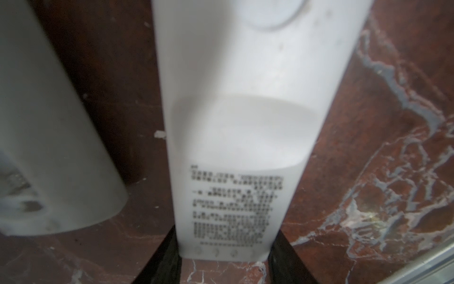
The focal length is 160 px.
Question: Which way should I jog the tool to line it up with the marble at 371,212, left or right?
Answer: To reach the marble at 371,212, the hand has to go right.

